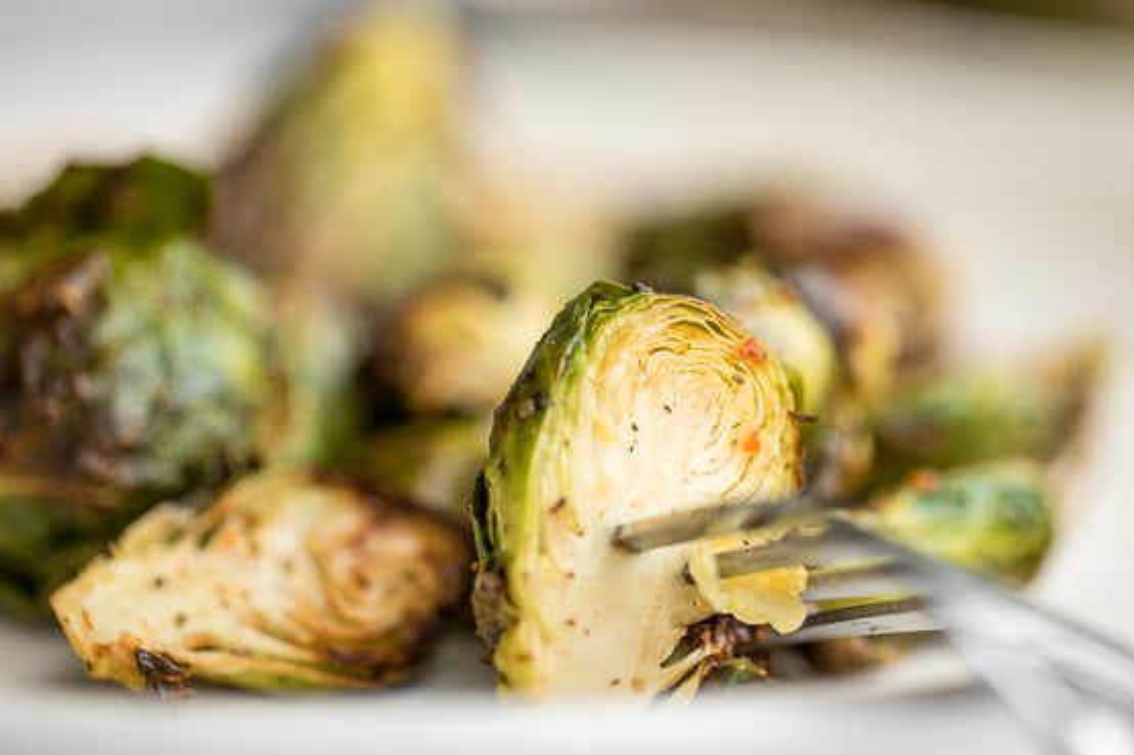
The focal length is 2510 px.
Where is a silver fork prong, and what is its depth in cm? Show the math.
Position in the image: (717, 522)
Edge pixels: (613, 537), (823, 508)
Apparent span = sqrt((823 - 613)^2 + (537 - 508)^2) = 212 px
True span: about 1.8 cm
Depth = focal length * true span / apparent span = 2510 * 1.8 / 212 = 21.3 cm
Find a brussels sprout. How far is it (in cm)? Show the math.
Position in the image: (267, 590)
Edge pixels: (58, 614), (463, 565)
Apparent span = sqrt((463 - 58)^2 + (614 - 565)^2) = 408 px
True span: about 3.8 cm
Depth = focal length * true span / apparent span = 2510 * 3.8 / 408 = 23.4 cm
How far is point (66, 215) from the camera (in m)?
0.26
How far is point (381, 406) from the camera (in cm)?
28.3
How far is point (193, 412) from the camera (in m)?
0.26
